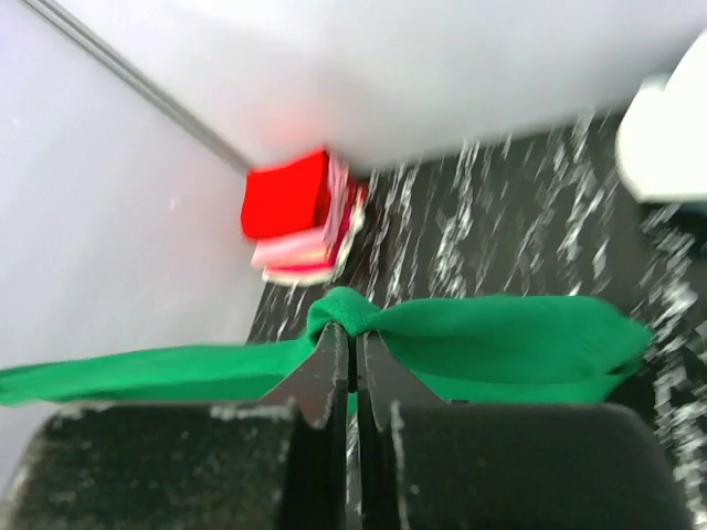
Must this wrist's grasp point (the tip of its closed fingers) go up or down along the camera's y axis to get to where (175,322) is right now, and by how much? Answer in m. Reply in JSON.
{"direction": "down", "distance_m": 0.098}

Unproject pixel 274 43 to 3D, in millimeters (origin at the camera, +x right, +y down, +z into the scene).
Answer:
(-148, -401, 762)

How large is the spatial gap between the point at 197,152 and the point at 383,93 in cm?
47.9

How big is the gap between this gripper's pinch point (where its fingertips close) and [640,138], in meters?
0.619

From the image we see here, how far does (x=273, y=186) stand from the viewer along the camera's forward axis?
991 mm

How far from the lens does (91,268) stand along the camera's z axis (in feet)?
2.710

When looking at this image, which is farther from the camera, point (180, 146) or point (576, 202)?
point (180, 146)

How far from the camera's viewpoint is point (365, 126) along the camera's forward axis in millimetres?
903

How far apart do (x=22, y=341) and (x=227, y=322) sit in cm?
40.8

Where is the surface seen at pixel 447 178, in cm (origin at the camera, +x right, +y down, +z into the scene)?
(18.4, -18.8, 88.7)

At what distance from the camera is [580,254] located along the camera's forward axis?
25.51 inches

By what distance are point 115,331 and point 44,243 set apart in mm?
207

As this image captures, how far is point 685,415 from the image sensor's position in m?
0.489

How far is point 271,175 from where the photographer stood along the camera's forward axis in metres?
1.009

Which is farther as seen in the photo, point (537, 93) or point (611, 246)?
point (537, 93)

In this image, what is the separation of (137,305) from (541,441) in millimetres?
980

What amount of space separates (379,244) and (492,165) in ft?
0.899

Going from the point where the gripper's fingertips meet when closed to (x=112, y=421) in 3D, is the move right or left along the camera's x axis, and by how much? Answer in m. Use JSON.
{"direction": "left", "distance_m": 0.017}

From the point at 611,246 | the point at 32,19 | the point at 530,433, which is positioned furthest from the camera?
the point at 32,19

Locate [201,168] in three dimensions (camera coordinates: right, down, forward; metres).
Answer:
(-0.372, -0.241, 1.025)

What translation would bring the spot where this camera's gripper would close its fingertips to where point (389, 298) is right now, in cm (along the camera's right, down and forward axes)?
(6.2, 3.6, 68.4)

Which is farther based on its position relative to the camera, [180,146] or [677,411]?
[180,146]

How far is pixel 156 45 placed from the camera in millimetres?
825

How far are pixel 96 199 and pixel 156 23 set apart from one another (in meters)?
0.348

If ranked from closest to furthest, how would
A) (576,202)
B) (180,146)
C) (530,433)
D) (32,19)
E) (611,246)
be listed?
(530,433) < (611,246) < (576,202) < (32,19) < (180,146)

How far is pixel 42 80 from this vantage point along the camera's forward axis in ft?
2.564

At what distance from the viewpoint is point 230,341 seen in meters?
1.056
